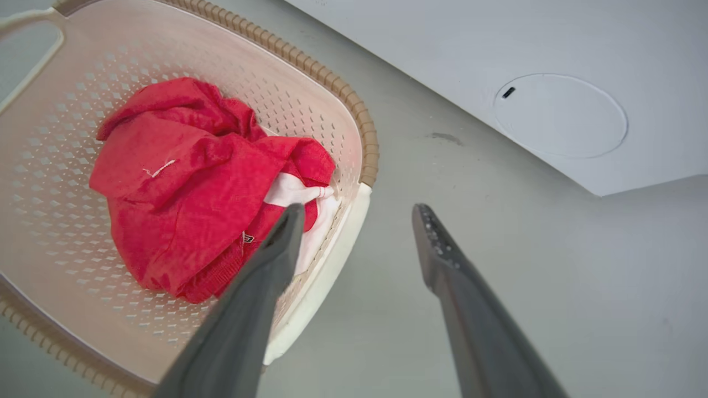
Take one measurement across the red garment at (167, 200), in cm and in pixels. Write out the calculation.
Real size ≈ 20.1 cm
Edges: (118, 251), (253, 115)
Size in the image = sqrt((253 - 118)^2 + (251 - 115)^2) = 192 px
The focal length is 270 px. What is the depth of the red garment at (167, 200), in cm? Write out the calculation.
Distance from the camera = focal length * real size / size in the image = 270 * 20.1 / 192 = 28.3 cm
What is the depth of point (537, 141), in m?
0.307
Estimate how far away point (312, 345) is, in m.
0.305
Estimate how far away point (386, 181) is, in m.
0.353
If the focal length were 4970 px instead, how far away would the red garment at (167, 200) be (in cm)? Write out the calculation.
Distance from the camera = focal length * real size / size in the image = 4970 * 20.1 / 192 = 520.3 cm
